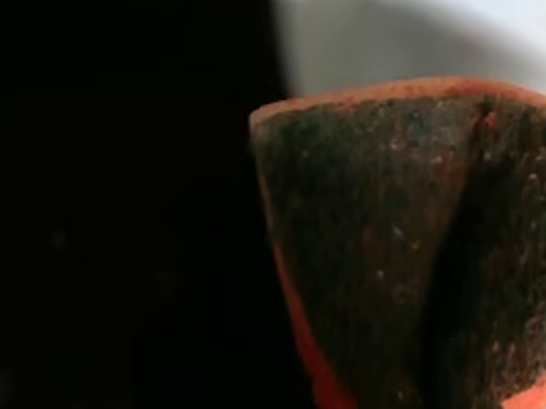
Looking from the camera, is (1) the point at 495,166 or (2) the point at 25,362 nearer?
(1) the point at 495,166

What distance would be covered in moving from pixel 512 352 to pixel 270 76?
0.276 ft

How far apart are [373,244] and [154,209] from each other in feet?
0.225

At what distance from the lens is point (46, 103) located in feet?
0.461

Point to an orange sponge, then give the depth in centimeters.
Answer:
[465, 254], 8.0 centimeters

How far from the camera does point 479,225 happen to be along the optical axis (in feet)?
0.263

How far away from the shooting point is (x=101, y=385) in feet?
0.464

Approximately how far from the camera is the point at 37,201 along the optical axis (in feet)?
0.462

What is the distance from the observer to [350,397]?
0.265 feet

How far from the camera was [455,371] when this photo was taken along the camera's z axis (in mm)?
78

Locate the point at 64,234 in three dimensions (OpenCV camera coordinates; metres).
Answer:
(-0.039, 0.006, 0.141)

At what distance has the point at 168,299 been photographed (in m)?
0.142

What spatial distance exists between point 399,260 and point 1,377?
9.2 cm

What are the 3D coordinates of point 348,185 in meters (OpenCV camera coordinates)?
(0.010, -0.002, 0.085)

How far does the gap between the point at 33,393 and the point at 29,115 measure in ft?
0.175

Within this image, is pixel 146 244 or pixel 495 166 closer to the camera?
pixel 495 166

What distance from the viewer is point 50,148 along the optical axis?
5.54 inches
